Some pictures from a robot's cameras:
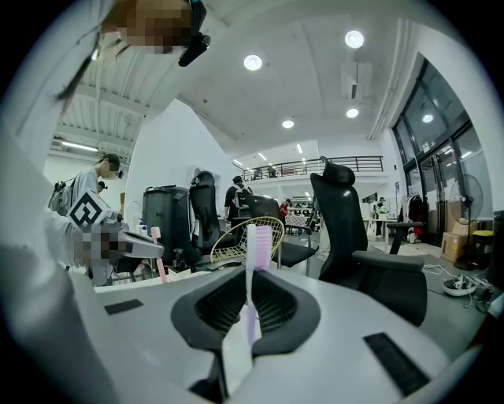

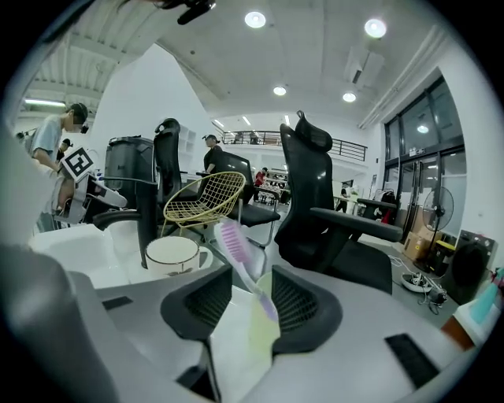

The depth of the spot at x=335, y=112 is 3.65 m.
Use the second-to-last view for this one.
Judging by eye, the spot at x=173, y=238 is 1.24 m from the camera.
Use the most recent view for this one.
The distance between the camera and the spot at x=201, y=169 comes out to 3.19 m.
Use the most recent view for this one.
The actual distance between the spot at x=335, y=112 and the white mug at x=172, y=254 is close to 6.48 m.
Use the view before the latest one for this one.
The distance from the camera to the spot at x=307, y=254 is 0.92 m.
